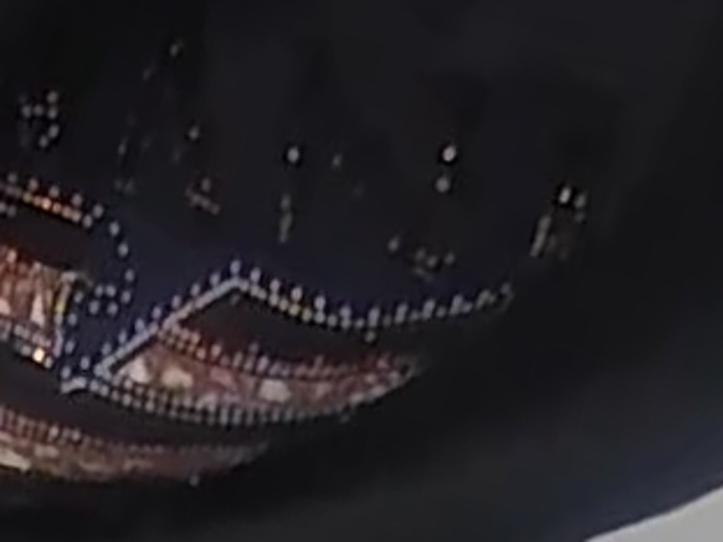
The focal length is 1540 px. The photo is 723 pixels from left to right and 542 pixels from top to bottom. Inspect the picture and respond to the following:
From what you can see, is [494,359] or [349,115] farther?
[494,359]

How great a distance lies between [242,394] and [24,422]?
42 mm

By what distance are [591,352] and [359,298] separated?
0.037 meters

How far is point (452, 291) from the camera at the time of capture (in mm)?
215

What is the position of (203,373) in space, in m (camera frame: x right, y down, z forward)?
(-0.024, 0.015, 0.231)

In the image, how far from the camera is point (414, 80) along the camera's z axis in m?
0.195

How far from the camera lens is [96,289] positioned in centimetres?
24.0

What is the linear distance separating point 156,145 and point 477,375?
2.36 inches

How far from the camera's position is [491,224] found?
20.7 centimetres

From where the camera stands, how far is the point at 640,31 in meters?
0.188

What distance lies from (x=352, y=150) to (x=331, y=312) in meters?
0.026

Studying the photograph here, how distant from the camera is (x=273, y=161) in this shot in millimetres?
210

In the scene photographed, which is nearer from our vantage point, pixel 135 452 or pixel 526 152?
pixel 526 152

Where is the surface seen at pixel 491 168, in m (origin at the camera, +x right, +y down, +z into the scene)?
(0.016, -0.013, 0.200)

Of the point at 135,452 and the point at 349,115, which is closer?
the point at 349,115

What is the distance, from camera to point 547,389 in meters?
0.234

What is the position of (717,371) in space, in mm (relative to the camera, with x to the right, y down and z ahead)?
(50, 14, 221)

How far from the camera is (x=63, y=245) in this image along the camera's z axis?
0.241 meters

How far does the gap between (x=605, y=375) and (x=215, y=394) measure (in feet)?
0.190

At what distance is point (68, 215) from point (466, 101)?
0.075 meters

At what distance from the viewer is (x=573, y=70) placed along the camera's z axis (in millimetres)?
191
